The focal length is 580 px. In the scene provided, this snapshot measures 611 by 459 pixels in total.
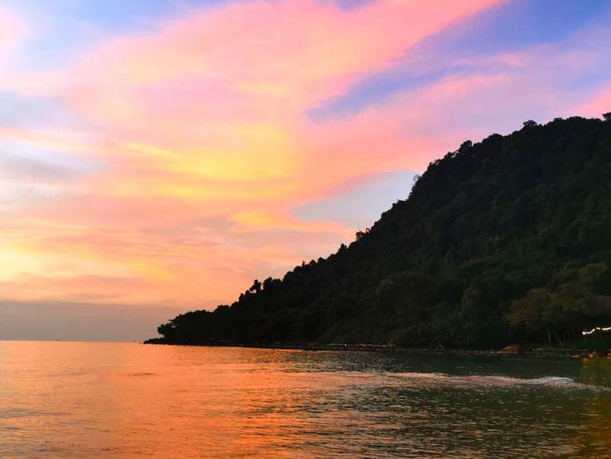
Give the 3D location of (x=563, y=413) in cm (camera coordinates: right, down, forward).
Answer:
(1478, 1072, 3463)

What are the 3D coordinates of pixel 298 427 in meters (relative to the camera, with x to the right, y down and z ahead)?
(-0.40, 10.63, 30.55)

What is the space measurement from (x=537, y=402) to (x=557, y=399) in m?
2.86

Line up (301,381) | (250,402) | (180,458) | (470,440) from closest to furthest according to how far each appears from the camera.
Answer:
(180,458), (470,440), (250,402), (301,381)

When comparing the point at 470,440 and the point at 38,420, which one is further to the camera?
the point at 38,420

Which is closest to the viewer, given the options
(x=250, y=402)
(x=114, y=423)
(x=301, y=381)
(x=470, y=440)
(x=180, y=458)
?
(x=180, y=458)

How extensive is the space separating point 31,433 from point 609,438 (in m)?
26.4

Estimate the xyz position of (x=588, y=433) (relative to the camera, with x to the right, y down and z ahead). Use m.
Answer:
(12.69, 9.30, 27.13)

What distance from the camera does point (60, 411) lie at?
119 feet

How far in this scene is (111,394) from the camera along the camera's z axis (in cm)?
4999

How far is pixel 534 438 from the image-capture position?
85.6 feet

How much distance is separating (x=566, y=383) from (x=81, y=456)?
49.5 metres

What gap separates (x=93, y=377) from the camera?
7160cm

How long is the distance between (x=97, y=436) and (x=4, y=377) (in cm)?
5257

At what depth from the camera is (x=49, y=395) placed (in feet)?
156

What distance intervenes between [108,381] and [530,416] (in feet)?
162

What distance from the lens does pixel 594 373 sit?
7166 cm

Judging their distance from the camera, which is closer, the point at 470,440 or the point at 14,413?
the point at 470,440

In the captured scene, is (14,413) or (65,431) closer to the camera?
(65,431)

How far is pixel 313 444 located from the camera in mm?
25089

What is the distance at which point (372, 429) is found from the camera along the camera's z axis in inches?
1177

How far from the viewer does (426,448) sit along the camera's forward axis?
79.6 ft

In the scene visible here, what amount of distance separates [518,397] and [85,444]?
33.3 metres
